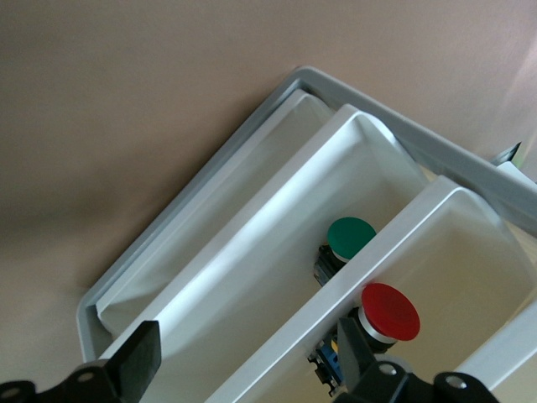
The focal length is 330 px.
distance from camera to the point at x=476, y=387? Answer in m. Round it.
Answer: 0.09m
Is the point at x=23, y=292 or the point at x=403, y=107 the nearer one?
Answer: The point at x=23, y=292
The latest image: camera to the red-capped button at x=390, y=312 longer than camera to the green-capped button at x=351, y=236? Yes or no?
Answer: No
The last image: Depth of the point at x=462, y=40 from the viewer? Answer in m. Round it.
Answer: 0.36m
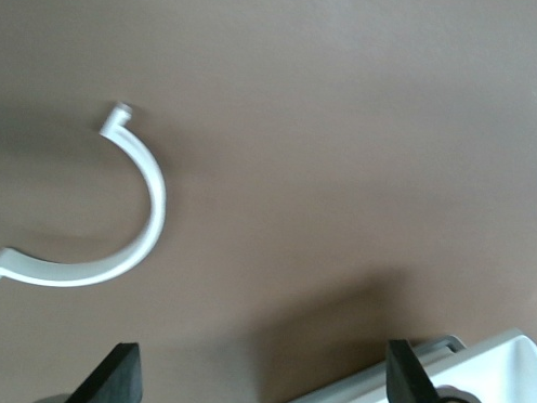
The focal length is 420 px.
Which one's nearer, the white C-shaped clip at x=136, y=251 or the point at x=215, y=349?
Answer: The white C-shaped clip at x=136, y=251
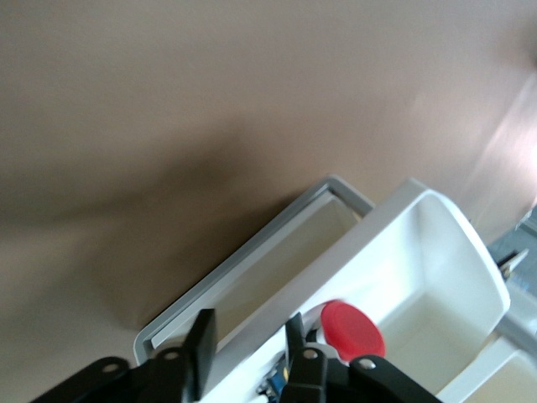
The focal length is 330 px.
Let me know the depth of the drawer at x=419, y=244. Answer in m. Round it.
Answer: 0.20m
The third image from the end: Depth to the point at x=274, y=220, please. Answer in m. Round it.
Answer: 0.22m
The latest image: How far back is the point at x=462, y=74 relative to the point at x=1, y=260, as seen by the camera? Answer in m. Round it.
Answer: 0.17m
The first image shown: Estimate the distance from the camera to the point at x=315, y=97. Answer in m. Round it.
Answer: 0.25m
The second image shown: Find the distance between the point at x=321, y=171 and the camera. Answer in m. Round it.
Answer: 0.42m
